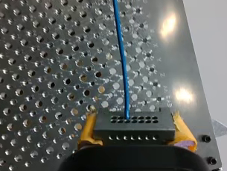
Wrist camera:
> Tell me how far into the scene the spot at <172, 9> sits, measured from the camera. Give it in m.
Looks like 0.30 meters.
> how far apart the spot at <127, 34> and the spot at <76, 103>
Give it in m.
That's roughly 0.11 meters.
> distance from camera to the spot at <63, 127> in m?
Close to 0.29 meters.
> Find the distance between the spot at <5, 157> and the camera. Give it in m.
That's 0.29 meters.
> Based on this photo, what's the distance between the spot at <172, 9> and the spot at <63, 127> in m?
roughly 0.21 meters
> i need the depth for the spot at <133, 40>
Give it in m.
Depth: 0.29 meters.
